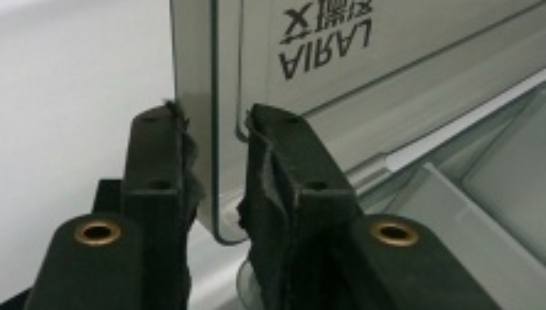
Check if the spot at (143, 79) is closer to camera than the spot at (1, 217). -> No.
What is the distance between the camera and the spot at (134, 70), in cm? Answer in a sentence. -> From the lens, the spot at (134, 70) is about 17.8 cm away.
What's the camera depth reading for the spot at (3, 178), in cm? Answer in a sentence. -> Measured from the camera, the spot at (3, 178) is 14.1 cm away.
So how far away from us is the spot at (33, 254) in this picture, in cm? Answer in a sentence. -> The spot at (33, 254) has a depth from the camera of 12.9 cm.
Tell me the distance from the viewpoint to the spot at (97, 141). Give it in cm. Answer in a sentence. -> Seen from the camera, the spot at (97, 141) lies at a depth of 15.7 cm.
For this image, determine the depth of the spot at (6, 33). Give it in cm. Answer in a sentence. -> Along the camera's viewing axis, the spot at (6, 33) is 17.5 cm out.
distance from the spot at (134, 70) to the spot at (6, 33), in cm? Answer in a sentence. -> The distance from the spot at (134, 70) to the spot at (6, 33) is 4.7 cm.
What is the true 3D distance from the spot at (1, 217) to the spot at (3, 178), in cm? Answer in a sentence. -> A straight line from the spot at (1, 217) to the spot at (3, 178) would be 1.3 cm long.
